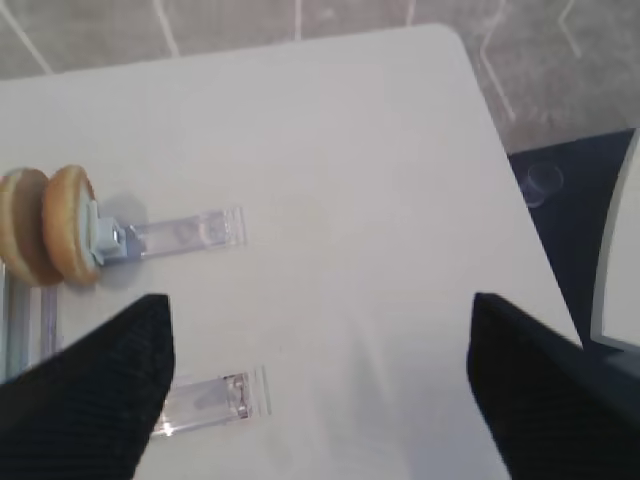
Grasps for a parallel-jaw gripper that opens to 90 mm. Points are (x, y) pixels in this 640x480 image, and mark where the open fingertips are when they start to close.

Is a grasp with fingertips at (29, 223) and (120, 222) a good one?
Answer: Yes

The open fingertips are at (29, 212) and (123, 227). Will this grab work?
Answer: Yes

